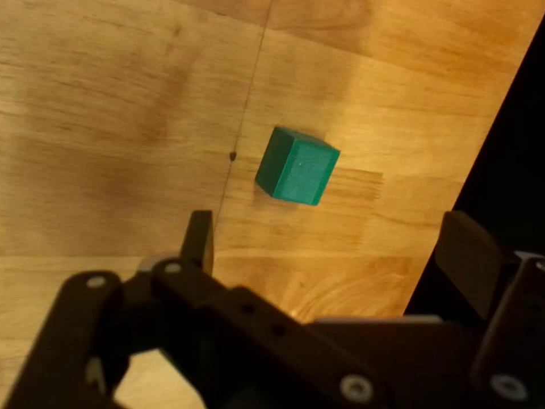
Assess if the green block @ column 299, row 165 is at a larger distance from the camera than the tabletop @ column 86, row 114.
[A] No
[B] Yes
B

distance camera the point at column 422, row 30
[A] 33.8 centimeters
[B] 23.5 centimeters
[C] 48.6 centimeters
A

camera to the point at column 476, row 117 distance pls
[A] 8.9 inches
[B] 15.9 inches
B

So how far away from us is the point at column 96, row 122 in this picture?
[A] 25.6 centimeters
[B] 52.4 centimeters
A

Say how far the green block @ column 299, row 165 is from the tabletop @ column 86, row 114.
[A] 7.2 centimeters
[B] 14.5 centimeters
B

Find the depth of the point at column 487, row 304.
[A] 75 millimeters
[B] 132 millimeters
B

